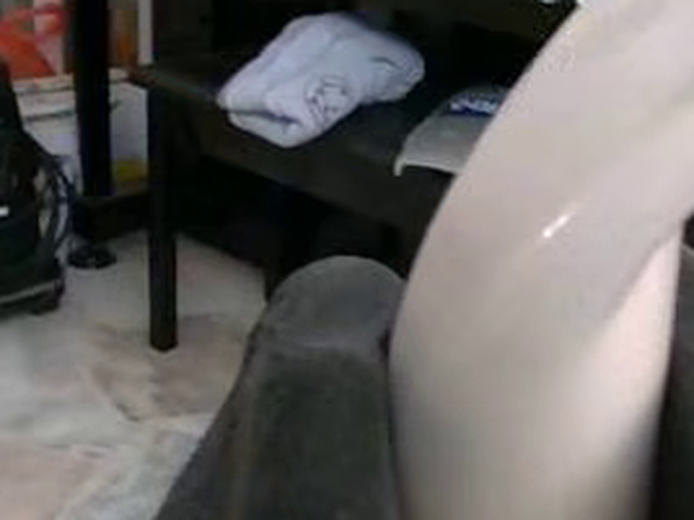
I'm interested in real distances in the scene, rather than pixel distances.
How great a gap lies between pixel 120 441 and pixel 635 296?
1391 millimetres

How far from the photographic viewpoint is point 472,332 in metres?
0.066

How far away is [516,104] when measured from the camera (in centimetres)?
6.8

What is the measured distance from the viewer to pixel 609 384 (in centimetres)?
6.6

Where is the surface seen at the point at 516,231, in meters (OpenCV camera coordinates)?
(0.010, -0.002, 0.063)

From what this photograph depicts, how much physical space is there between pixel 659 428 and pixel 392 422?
18 millimetres

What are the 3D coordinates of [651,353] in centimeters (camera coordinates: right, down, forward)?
(2.0, 0.6, 6.8)

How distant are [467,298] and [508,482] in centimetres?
1.3

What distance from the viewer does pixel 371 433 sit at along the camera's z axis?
67 millimetres

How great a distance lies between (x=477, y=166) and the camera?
68mm

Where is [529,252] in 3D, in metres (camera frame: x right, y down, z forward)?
(0.011, 0.000, 0.063)

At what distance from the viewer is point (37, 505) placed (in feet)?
4.146

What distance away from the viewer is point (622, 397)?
67 mm

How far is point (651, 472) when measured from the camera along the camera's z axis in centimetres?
7.2

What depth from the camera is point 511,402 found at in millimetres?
66
